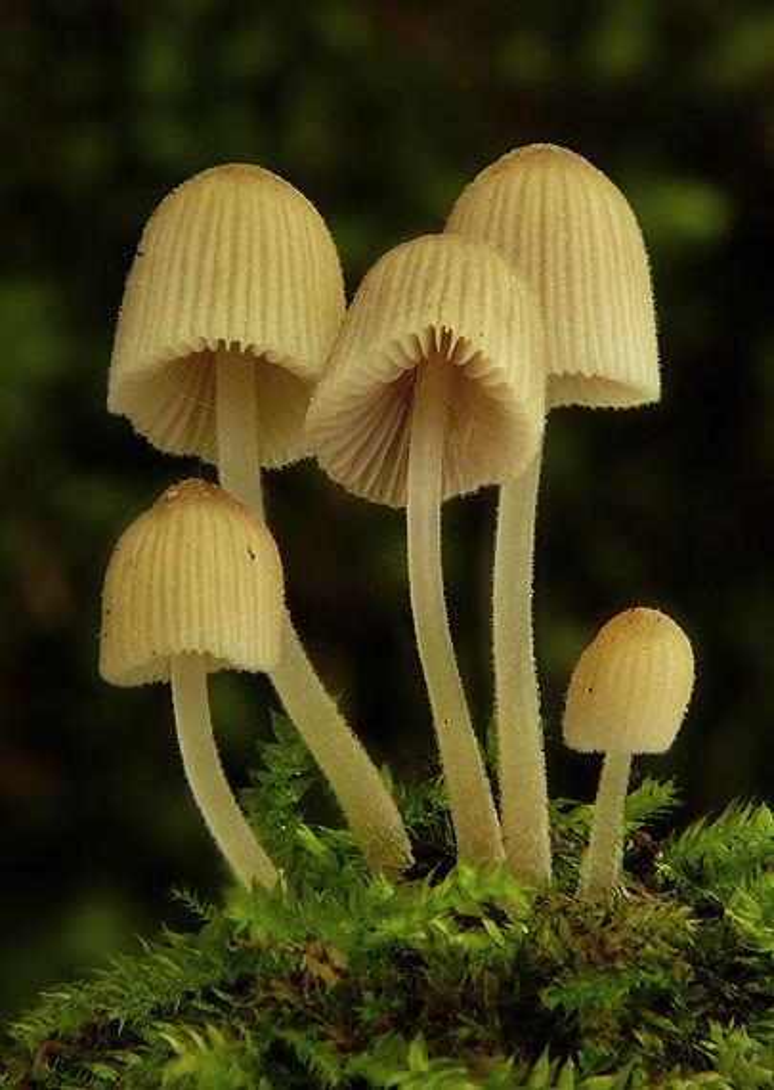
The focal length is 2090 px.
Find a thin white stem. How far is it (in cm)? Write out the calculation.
Pixel: (293, 658)
Edge pixels: (216, 352), (388, 876)
Apparent size = √((388 - 216)² + (876 - 352)²) = 552 px
Real size ≈ 2.4 cm
Distance = focal length × real size / apparent size = 2090 × 2.4 / 552 = 9.1 cm
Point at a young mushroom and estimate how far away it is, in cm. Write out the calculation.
Pixel: (580, 368)
Edge pixels: (516, 872), (574, 155)
Apparent size = √((574 - 516)² + (872 - 155)²) = 719 px
Real size ≈ 3.1 cm
Distance = focal length × real size / apparent size = 2090 × 3.1 / 719 = 9.0 cm
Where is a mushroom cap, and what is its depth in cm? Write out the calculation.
Pixel: (226, 299)
Edge pixels: (184, 452), (268, 173)
Apparent size = √((268 - 184)² + (452 - 173)²) = 291 px
Real size ≈ 1.2 cm
Distance = focal length × real size / apparent size = 2090 × 1.2 / 291 = 8.6 cm
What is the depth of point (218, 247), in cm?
8.8
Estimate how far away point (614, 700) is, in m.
0.09
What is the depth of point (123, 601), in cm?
8.4
